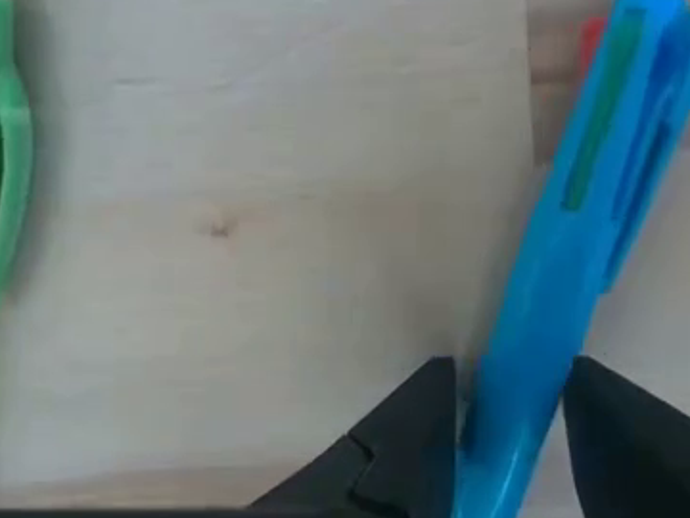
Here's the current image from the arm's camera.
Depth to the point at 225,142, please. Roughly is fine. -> 0.10m.
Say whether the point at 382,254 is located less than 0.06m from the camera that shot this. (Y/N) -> N.
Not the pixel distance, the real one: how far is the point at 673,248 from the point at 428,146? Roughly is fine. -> 0.04m.
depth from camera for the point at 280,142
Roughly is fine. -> 0.10m.
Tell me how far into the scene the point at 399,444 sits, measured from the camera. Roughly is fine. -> 0.07m.
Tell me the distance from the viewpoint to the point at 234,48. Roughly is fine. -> 0.10m.
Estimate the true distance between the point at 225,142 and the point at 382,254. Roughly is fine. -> 0.03m.
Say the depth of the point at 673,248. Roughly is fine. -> 0.10m.
